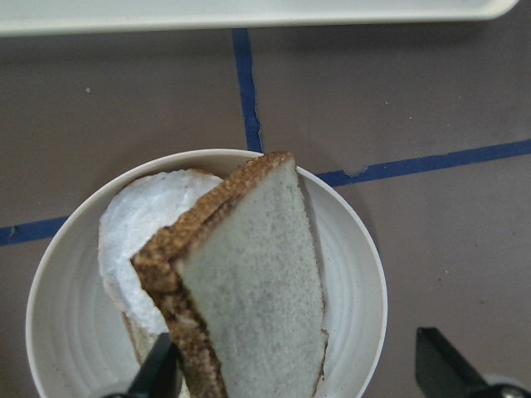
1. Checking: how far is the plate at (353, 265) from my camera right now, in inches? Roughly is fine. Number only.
9
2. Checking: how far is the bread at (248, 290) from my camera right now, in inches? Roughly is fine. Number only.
6
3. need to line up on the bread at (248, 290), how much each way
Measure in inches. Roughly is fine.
left 1, up 1
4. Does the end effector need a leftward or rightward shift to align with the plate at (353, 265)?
right
